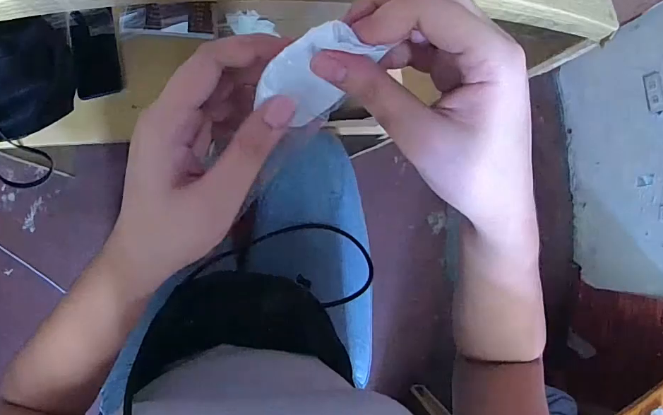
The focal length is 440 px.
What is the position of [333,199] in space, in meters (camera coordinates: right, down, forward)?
(0.003, -0.012, 0.598)

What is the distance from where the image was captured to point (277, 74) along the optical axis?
0.647ft

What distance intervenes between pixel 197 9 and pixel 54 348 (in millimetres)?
532

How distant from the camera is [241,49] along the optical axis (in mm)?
190

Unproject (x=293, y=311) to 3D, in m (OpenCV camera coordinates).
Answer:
(-0.036, 0.106, 0.436)

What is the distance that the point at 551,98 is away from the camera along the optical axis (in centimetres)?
156.2

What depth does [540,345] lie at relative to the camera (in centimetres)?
32.7

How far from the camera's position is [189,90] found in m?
0.186

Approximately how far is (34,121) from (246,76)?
1.756 feet

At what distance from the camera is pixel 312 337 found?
1.425ft

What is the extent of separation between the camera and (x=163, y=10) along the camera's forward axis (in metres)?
0.563

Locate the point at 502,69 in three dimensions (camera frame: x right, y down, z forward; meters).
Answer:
(0.072, -0.052, 0.161)

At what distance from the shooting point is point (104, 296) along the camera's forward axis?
217 millimetres

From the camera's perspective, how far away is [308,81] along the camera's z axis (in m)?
0.197
